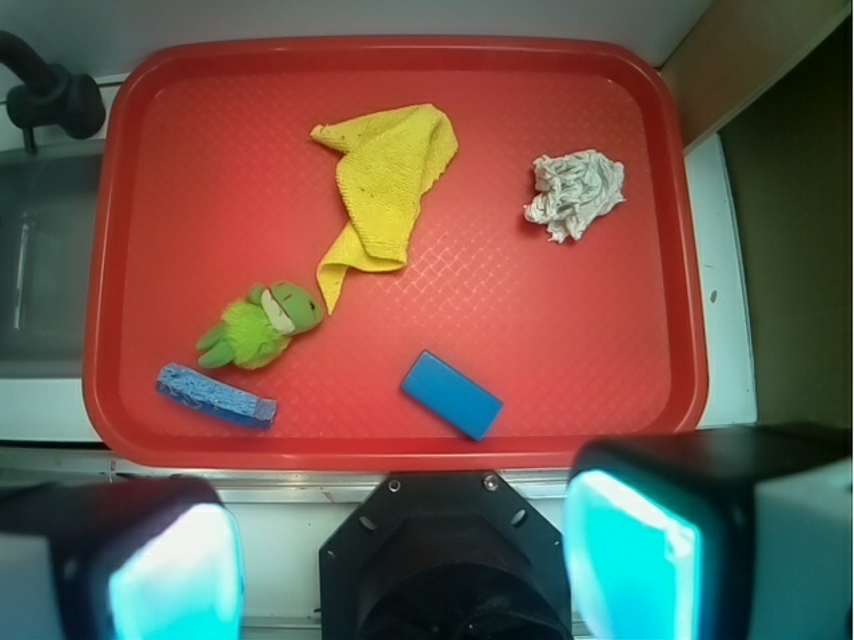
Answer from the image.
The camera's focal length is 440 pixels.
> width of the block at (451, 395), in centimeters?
3.1 centimeters
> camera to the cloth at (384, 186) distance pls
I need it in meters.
0.293 meters
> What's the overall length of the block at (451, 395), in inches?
2.5 inches
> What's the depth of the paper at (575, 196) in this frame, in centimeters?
28.9 centimeters
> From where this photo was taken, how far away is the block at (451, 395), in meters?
0.281 meters
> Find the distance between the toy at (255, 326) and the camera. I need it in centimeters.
27.7 centimeters
